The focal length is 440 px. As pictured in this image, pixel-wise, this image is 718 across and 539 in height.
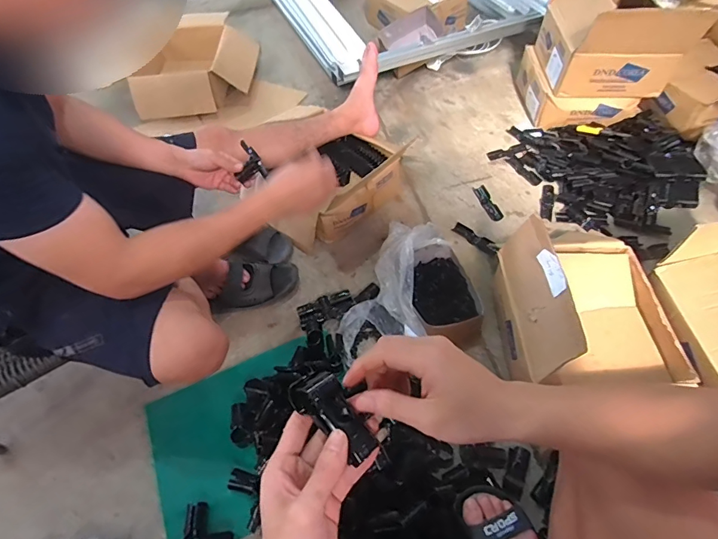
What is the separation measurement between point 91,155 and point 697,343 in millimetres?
1202

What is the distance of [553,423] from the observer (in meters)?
0.357

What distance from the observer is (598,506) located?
416mm

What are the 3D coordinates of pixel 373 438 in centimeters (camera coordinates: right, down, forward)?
(1.2, 14.2, 37.6)

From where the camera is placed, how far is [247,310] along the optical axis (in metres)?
1.035

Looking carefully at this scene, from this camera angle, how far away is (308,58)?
5.283 ft

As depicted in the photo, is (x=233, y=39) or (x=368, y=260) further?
(x=233, y=39)

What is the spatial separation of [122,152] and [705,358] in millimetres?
1170

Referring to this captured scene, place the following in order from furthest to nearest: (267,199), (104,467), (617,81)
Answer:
(617,81) > (104,467) > (267,199)

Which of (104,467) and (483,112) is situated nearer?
(104,467)

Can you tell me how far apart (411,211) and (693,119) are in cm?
89.2

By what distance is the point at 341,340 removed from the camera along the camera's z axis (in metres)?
0.971

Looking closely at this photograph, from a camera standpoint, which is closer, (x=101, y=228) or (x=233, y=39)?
(x=101, y=228)

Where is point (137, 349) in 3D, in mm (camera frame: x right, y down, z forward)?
(-319, 114, 650)

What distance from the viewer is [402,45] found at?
1.437 metres

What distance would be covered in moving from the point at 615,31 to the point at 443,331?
91.9cm

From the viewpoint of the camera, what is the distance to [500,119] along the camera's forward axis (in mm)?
1372

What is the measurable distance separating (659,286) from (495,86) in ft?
2.999

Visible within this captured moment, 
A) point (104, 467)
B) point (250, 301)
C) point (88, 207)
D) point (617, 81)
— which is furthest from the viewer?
point (617, 81)

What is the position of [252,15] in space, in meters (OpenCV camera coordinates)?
(-0.481, -1.148, 1.967)

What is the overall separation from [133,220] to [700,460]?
3.137 ft

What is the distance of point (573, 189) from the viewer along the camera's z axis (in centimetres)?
113.6

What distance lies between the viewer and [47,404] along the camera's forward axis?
956mm
